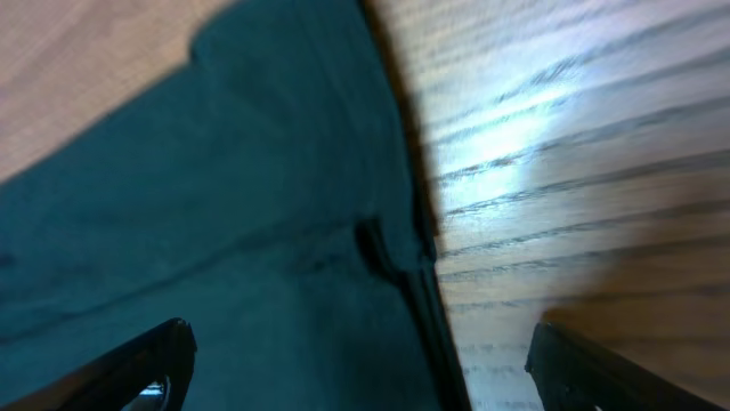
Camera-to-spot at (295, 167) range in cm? 14.2 cm.
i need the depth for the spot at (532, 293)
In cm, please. 10.5 cm.
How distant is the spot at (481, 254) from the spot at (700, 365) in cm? 5.6 cm.
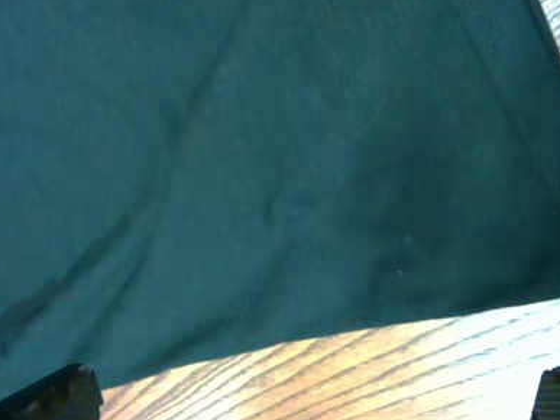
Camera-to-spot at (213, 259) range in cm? 23.8 cm.
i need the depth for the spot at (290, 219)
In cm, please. 20.7 cm.
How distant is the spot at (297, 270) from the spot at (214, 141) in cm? 6.8 cm.
